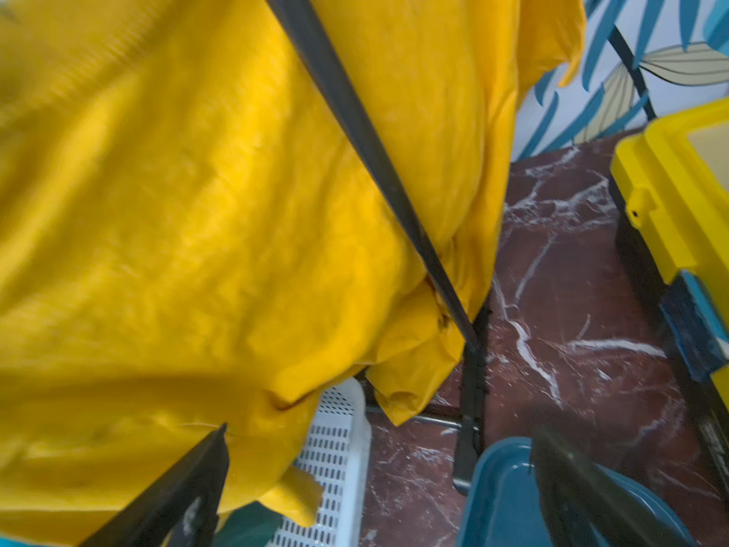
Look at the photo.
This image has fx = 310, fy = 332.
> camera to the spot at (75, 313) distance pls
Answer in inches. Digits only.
5.1
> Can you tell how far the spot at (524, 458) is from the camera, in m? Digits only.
0.326
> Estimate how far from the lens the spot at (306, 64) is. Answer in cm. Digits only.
14.4
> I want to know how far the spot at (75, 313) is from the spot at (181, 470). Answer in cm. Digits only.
9.3
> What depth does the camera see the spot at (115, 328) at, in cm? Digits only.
14.2
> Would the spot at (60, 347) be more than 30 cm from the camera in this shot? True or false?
false
